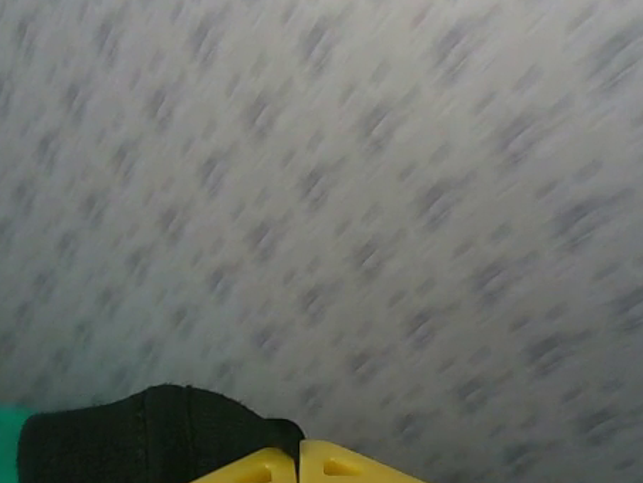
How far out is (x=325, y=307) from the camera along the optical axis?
590 mm

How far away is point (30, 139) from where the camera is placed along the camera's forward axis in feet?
2.146

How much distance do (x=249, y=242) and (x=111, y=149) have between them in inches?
7.51

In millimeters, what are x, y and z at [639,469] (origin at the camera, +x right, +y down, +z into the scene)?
(300, 216, 529)

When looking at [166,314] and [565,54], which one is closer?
[565,54]

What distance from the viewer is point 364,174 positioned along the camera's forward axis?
51.7 centimetres

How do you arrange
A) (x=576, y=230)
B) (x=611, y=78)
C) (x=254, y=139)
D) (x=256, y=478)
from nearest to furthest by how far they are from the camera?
1. (x=256, y=478)
2. (x=611, y=78)
3. (x=576, y=230)
4. (x=254, y=139)

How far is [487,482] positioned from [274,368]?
26.5 centimetres

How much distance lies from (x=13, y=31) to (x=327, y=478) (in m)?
0.681

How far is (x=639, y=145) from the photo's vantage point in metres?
0.429

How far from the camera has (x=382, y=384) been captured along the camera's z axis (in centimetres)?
60.1

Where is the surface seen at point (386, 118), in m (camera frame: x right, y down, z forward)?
(0.056, -0.107, 0.490)

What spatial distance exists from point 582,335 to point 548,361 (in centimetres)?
4.0

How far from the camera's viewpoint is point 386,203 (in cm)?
52.0

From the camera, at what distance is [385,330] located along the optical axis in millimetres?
574

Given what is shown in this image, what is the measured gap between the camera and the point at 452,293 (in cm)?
53.0

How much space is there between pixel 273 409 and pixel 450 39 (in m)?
0.463

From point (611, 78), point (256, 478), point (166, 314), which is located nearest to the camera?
point (256, 478)

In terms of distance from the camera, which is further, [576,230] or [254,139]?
[254,139]

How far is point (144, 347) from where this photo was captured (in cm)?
72.1

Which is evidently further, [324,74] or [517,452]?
[517,452]

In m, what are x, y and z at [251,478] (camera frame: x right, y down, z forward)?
(-0.010, 0.034, 0.078)

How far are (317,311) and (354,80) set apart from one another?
0.798ft
